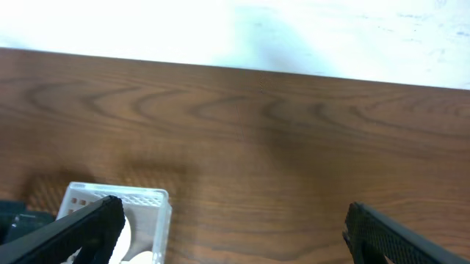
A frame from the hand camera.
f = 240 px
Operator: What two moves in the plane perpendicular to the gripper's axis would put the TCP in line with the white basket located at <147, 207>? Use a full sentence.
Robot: Aligning the claw with the white basket located at <147, 207> in gripper coordinates takes 13.3 cm left and 19.0 cm down.
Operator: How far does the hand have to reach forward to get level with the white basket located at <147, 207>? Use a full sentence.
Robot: The fingertips would draw level with the white basket located at <147, 207> after a forward move of 21.2 cm.
